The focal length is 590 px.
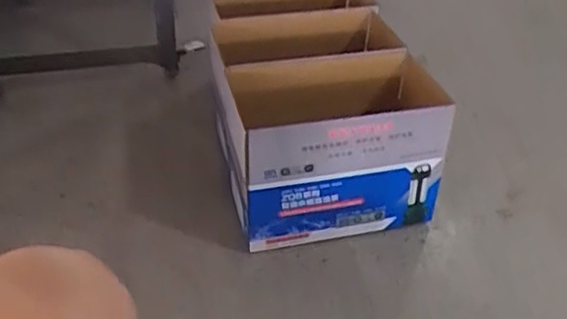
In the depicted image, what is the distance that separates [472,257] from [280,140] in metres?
0.479

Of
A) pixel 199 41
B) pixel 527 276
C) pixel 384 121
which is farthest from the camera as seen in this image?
pixel 199 41

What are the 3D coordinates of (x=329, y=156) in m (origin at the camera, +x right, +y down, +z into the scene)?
(0.081, -0.005, 1.038)

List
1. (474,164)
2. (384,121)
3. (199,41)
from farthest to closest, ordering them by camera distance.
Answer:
1. (199,41)
2. (474,164)
3. (384,121)

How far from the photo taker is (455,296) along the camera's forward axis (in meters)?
1.124

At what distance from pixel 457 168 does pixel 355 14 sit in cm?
43.0

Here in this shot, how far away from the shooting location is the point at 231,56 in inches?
58.78

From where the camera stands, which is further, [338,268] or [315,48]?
[315,48]

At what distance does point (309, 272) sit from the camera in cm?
112.8

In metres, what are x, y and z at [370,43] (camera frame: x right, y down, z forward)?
(0.205, -0.273, 1.386)

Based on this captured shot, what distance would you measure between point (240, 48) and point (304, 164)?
47.0 cm

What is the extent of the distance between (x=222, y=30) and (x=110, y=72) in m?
0.402

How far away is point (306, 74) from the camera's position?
1.111 m

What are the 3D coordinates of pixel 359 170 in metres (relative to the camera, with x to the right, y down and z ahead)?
(0.140, 0.020, 1.086)

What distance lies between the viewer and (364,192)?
112.1 centimetres

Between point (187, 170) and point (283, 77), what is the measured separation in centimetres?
33.5

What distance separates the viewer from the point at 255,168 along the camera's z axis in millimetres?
1024

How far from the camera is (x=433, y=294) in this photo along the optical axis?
112.0 cm

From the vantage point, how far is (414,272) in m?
1.105

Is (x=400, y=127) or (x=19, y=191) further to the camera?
(x=19, y=191)

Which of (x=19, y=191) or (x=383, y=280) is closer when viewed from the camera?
(x=383, y=280)

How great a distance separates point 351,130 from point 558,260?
49.4 centimetres

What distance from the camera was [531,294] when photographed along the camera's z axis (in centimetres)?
112.2
